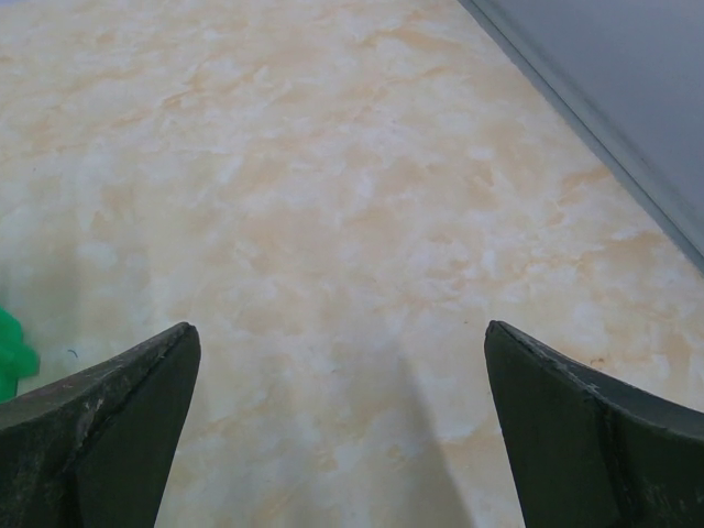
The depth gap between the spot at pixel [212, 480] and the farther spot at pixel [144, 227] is 73 mm.
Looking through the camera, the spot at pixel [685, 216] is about 265 mm away.
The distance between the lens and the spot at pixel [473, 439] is 199 mm.
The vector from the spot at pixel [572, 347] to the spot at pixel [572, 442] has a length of 143 mm.
